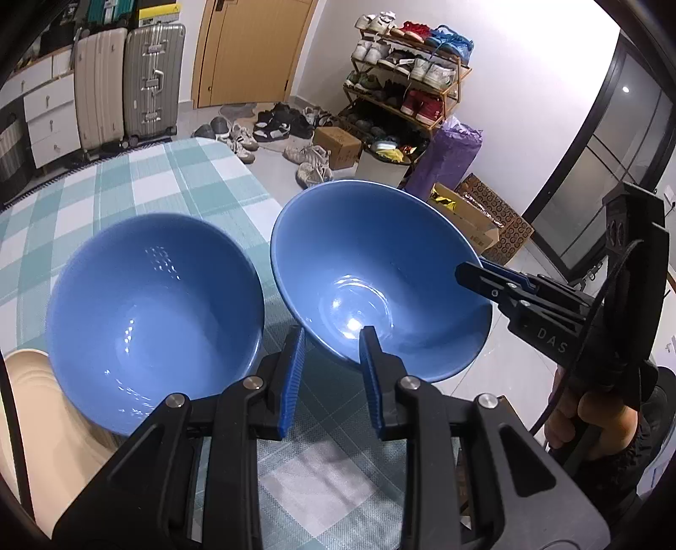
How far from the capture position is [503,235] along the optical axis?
4.847 feet

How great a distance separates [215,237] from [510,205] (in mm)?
1863

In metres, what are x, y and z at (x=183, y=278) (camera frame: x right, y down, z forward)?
(-0.152, 0.016, 0.237)

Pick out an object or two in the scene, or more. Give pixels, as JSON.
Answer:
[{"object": "beige plate", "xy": [25, 406]}]

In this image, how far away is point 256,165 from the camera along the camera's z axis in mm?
1486

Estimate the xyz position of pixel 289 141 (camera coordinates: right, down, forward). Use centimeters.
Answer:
(-30.9, -91.1, 178.2)

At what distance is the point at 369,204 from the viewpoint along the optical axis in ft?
0.785

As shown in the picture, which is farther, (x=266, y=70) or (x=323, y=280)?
(x=266, y=70)

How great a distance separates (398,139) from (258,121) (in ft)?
3.680

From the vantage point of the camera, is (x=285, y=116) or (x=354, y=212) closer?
(x=354, y=212)

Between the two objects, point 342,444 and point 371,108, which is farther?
point 371,108

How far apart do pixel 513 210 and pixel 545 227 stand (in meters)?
0.789

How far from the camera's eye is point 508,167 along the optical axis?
4.426 feet

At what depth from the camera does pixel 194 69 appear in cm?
157.7

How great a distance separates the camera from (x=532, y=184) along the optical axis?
4.170 ft

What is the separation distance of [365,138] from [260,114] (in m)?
0.932

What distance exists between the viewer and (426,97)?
130.3 cm

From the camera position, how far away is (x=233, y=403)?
7.3 cm
